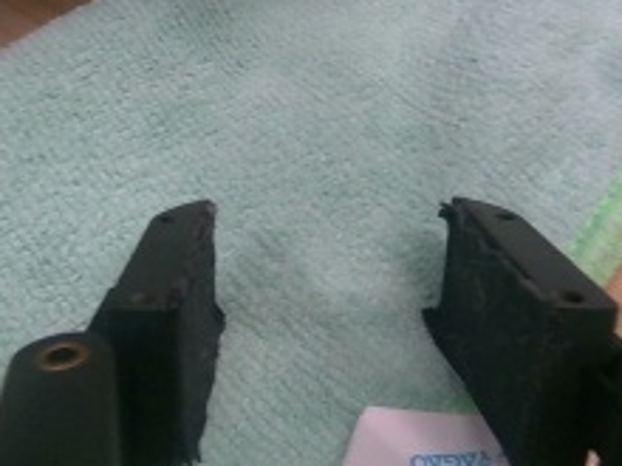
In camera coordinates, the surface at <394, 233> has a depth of 4.0 in.
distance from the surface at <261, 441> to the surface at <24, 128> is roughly 3.1 in
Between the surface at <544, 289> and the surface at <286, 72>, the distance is 3.1 in.
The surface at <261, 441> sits 3.4 in from the camera.
